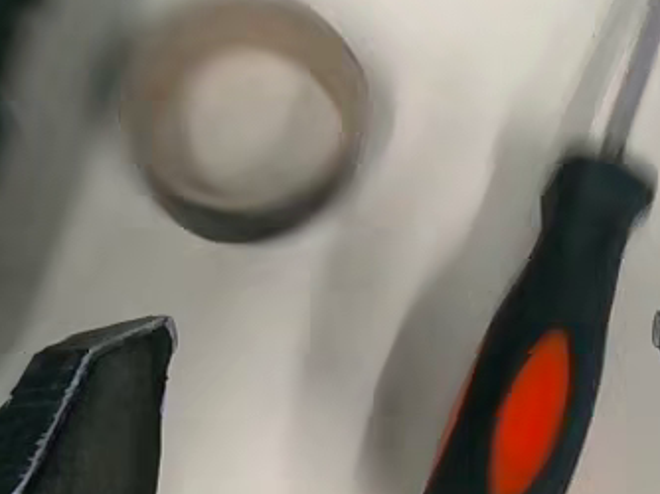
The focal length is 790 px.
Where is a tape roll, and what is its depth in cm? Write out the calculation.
Location: (247, 20)
Endpoints: (181, 8), (311, 216)
Size in the image = sqrt((311 - 181)^2 + (216 - 8)^2) = 245 px
Real size: about 5.4 cm
Depth = focal length * real size / size in the image = 790 * 5.4 / 245 = 17.4 cm
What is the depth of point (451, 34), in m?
0.179
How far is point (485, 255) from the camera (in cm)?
16.4
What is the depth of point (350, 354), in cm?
15.6
